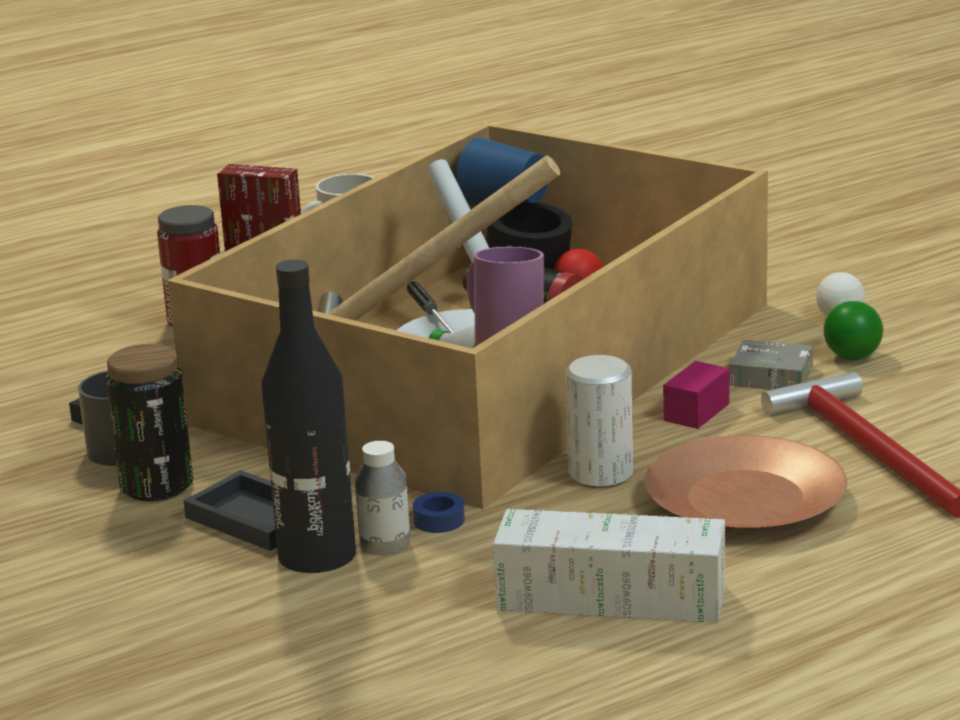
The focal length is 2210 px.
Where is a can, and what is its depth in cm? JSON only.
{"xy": [599, 421], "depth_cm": 220.5}
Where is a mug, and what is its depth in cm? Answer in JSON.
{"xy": [503, 288], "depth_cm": 227.8}
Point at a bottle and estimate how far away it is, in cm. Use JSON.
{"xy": [306, 437], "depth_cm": 204.9}
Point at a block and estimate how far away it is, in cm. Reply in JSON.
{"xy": [696, 394], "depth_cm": 233.7}
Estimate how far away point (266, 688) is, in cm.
192.6
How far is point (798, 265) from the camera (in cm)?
276.3
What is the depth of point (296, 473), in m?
2.066
